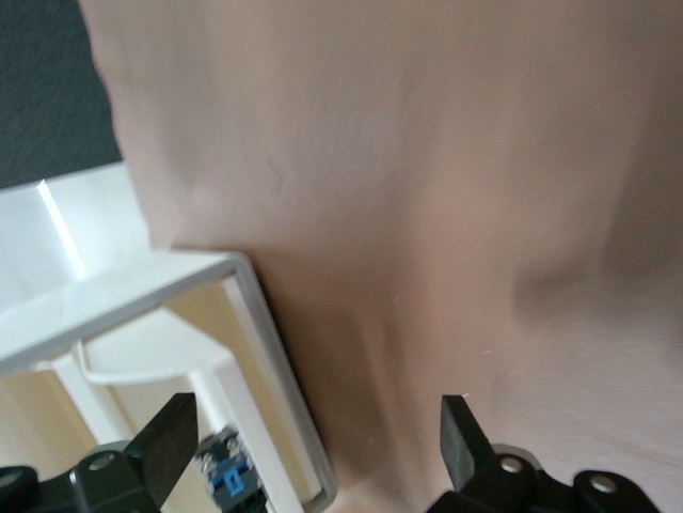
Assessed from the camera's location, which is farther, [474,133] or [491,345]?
[491,345]

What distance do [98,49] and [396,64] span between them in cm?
56.3

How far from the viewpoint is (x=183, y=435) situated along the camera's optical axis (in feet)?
0.455

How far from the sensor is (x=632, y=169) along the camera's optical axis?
0.114 meters

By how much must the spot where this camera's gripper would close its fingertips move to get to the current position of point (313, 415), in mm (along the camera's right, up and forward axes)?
(-21, -90, 243)

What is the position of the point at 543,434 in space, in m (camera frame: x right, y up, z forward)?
(0.085, -0.074, 0.176)

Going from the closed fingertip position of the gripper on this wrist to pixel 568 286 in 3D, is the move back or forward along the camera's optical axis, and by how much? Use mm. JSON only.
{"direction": "back", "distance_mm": 23}

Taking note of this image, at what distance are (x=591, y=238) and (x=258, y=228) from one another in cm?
25.8

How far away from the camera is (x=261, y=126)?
0.271 metres

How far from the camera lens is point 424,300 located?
206 mm

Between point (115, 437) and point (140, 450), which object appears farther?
point (115, 437)

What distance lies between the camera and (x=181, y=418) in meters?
0.137

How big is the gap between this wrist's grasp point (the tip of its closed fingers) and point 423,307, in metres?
0.078

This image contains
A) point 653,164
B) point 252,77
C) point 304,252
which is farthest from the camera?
point 304,252

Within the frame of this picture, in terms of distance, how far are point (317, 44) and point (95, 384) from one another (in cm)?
27.8

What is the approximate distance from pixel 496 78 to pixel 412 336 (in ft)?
0.446

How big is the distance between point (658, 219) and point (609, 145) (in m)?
0.024

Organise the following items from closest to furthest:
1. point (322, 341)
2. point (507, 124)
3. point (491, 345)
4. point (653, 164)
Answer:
point (653, 164), point (507, 124), point (491, 345), point (322, 341)

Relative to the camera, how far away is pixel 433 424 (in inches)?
9.50

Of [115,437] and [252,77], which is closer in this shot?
[252,77]

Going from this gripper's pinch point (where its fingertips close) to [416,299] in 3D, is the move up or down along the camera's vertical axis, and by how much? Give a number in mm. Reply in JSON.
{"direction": "up", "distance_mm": 43}

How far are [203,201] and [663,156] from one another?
399 mm

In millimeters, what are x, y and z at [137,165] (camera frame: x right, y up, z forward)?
(-315, 145, 624)

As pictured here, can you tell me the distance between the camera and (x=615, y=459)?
5.99 inches

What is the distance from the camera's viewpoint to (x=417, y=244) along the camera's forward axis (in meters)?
0.195

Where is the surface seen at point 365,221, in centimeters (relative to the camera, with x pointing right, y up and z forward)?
(1.1, 2.1, 22.1)

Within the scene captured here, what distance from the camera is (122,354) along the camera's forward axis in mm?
250
